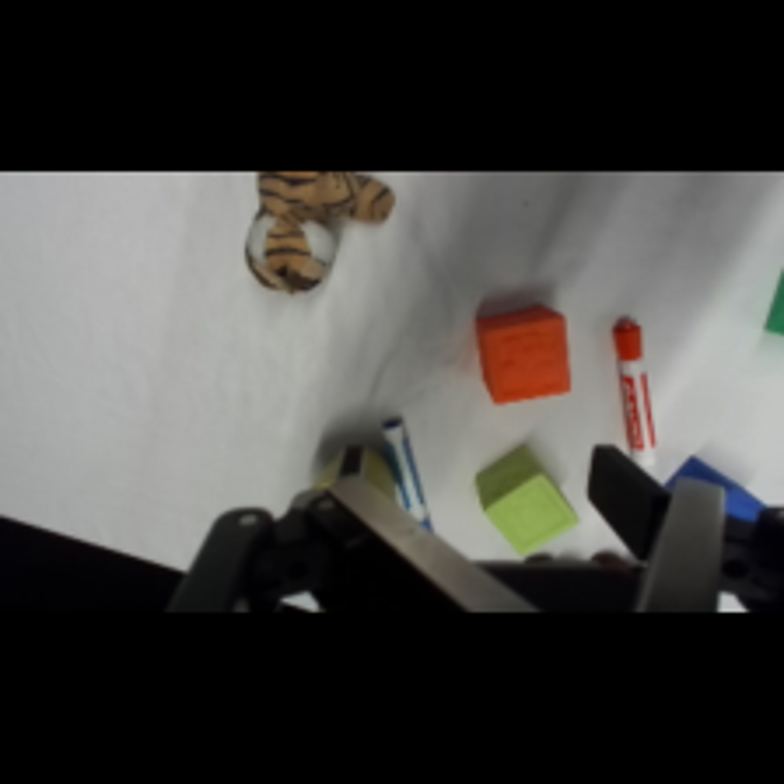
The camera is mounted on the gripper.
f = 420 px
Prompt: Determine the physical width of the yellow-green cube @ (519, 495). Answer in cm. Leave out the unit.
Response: 5.3

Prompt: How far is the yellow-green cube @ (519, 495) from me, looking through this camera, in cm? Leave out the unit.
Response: 33.3

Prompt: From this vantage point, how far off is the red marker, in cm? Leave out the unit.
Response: 34.0

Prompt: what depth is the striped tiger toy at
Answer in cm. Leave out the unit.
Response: 28.3

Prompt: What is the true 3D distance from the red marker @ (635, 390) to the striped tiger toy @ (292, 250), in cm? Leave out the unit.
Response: 28.4

